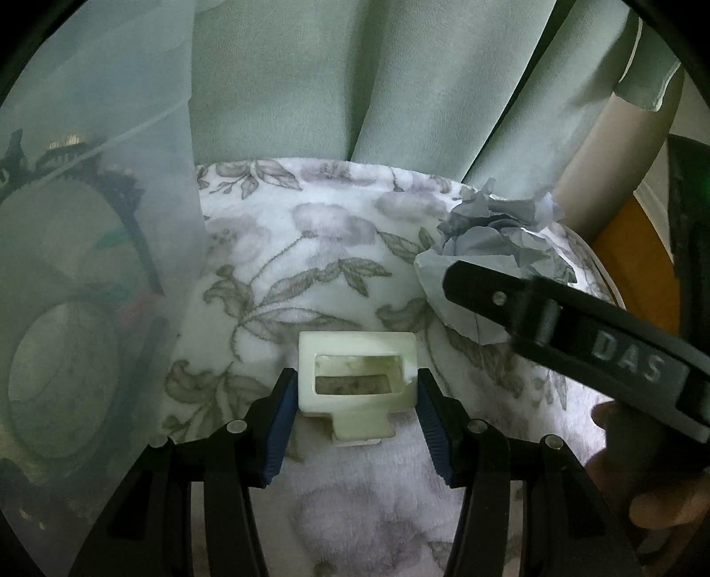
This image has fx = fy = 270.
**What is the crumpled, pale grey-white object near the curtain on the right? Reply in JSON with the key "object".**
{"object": "crumpled paper"}

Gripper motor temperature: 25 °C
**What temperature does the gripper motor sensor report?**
The gripper motor temperature is 25 °C.

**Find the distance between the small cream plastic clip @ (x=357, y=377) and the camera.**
12.8 cm

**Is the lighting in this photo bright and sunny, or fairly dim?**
Fairly dim

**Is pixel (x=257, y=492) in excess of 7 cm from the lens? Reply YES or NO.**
YES

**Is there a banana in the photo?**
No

